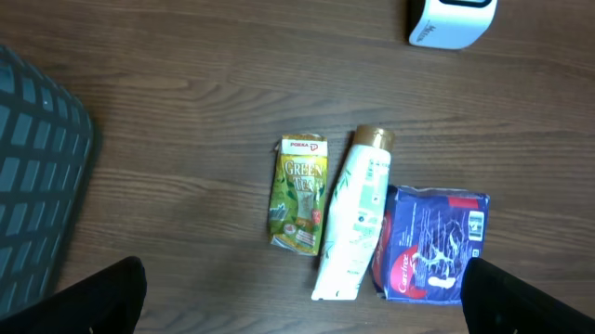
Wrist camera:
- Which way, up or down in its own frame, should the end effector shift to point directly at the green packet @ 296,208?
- Down.
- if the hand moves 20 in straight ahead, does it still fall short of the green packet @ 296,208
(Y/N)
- N.
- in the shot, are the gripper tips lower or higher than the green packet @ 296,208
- Lower.
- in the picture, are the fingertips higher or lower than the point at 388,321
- Higher.
